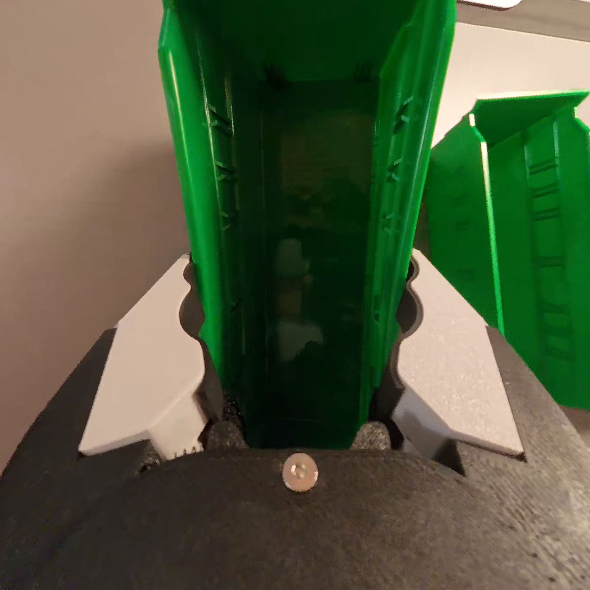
I'd like the distance from the camera to the point at <66, 202>.
=> About 0.273 m.
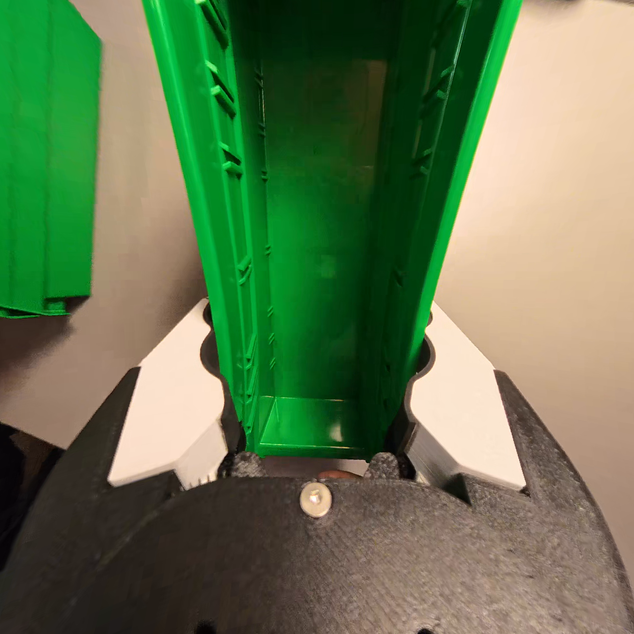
I'd like the distance from the camera to the single green bin @ <319, 240>.
=> About 0.174 m.
